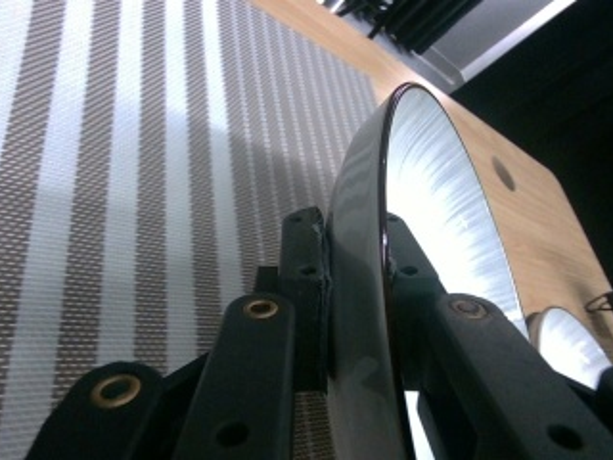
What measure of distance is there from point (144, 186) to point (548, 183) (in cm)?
63.6

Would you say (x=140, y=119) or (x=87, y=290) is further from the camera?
(x=140, y=119)

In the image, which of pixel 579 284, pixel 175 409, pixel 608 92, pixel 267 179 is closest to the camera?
pixel 175 409

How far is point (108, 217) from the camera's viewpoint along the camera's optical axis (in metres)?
0.151

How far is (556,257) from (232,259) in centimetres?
45.3

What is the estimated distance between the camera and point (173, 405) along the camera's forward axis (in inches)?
2.47

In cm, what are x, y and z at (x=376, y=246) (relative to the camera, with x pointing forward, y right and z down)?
(8.2, 1.4, 0.3)

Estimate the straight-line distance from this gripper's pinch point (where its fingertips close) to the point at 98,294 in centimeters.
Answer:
8.2

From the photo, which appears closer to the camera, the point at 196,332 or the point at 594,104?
the point at 196,332

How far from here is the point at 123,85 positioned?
18.2 centimetres

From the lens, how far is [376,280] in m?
0.079

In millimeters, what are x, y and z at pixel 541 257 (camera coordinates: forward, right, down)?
(455, 256, 30)

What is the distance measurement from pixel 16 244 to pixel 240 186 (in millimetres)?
98

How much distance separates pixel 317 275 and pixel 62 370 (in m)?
0.089

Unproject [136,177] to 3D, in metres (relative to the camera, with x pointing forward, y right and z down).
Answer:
(0.166, -0.068, -0.021)

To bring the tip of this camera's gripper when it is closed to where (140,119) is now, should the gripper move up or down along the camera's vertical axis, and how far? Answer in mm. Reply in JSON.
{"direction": "up", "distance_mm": 56}

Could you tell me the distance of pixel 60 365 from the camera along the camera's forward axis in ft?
0.396

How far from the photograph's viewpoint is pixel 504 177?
500 mm

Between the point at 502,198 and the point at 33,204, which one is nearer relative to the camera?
the point at 33,204

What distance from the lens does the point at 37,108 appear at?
5.95 inches

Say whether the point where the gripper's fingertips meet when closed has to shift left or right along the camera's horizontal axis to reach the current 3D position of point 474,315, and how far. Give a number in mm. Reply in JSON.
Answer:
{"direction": "right", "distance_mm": 20}

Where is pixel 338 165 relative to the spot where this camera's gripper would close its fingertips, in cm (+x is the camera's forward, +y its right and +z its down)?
(15.4, 1.2, -4.9)

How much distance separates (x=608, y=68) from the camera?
1.330m

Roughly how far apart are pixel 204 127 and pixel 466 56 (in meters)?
2.856

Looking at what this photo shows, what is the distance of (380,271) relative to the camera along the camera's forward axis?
7.9 cm

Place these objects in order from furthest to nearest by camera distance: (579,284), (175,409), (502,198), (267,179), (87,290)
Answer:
(579,284)
(502,198)
(267,179)
(87,290)
(175,409)

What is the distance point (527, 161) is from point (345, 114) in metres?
0.422
